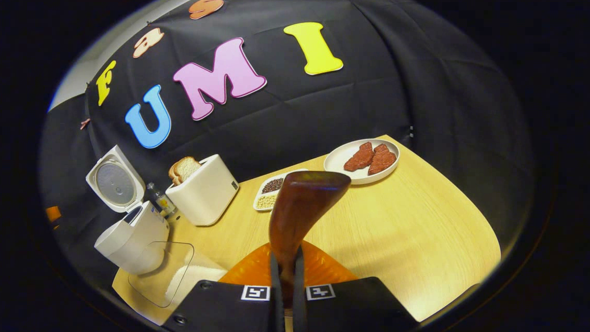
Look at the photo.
Range to the point at [308, 133] in m? A rough figure will do. Digits only.
0.64
Say how far the point at [308, 133] is from the point at [287, 244]. (in m) A rough figure will do. Digits only.
0.59
In terms of depth, which comes first from the camera: the point at [324, 244] or the point at [287, 244]?
point at [287, 244]
ok so the point at [296, 225] and the point at [242, 50], which one is further away from the camera in this shot
point at [242, 50]
how far the point at [275, 71] from the point at [242, 50]
(in m) A rough figure will do. Digits only.
0.18
Estimate depth: the point at [275, 71]. (in m) A rough figure will do. Digits only.
0.53
